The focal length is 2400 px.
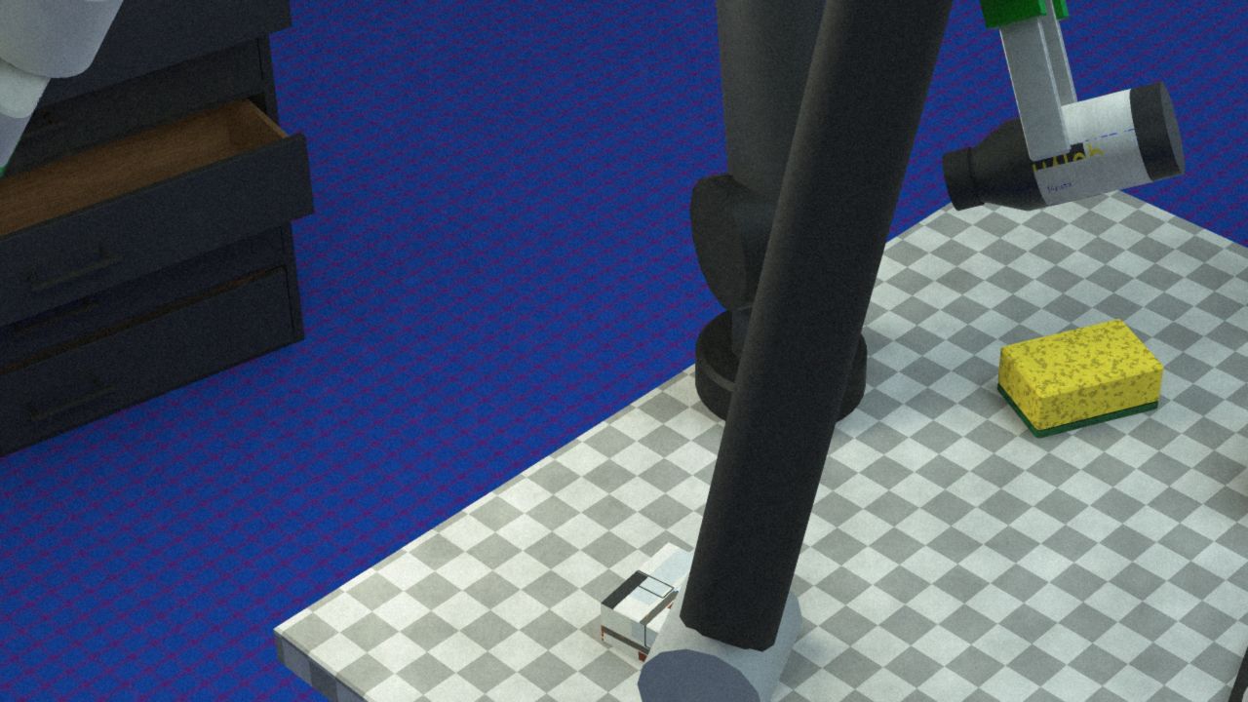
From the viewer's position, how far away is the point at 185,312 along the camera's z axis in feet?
9.722

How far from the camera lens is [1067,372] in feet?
5.161

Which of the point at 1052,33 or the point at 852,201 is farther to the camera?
the point at 1052,33

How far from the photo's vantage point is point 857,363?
158.9 centimetres

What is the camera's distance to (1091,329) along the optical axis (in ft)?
5.288

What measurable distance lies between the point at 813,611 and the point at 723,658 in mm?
233

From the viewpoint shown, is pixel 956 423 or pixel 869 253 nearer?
pixel 869 253

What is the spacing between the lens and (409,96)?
3607 millimetres

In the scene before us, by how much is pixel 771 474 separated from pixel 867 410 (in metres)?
0.460

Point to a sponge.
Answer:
(1079, 378)

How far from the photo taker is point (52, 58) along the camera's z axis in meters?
1.173

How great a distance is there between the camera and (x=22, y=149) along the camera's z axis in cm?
271.5

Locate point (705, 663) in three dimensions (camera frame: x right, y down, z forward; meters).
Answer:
(0.042, 0.160, 1.227)

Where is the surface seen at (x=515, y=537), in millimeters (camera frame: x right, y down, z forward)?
(-68, 117, 1506)

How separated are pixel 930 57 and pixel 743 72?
46.8cm

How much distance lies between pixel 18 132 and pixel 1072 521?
70.5cm

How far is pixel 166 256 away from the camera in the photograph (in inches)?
109.13

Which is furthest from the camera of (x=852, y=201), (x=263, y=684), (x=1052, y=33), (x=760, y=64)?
(x=263, y=684)
